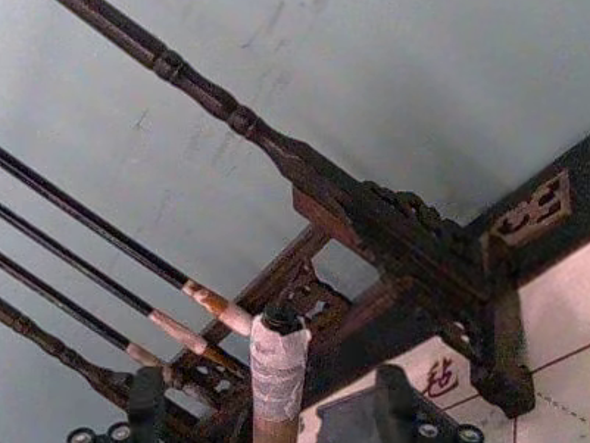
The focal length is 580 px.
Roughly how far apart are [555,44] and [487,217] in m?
0.114

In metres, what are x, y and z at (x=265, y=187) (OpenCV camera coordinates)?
(-0.022, -0.025, 0.424)

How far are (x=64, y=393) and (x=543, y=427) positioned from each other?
64.5 cm

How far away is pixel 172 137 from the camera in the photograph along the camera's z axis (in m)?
0.415

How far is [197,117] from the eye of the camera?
39.9 cm

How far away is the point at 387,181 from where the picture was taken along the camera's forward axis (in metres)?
0.392

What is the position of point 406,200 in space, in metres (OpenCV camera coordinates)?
(0.055, -0.010, 0.293)

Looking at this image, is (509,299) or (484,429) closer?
(484,429)

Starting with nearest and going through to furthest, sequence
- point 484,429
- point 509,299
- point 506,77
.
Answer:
1. point 484,429
2. point 509,299
3. point 506,77

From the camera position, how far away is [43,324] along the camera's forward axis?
0.637 m

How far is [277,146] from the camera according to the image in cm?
25.6

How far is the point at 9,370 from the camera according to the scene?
72.4 centimetres

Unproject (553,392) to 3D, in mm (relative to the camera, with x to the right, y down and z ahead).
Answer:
(102, 68, 241)

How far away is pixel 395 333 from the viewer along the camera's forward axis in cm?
38.0

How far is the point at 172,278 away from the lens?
307 millimetres

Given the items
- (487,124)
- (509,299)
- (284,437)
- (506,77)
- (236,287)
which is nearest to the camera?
(284,437)

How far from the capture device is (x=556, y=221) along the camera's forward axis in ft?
0.999

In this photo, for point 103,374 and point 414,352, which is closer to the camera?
point 414,352

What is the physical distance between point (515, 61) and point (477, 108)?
3.4 centimetres

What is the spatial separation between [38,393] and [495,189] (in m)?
0.643

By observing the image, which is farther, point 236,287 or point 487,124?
point 236,287

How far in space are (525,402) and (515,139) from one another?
0.542 ft

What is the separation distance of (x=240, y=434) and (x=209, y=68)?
27.3cm
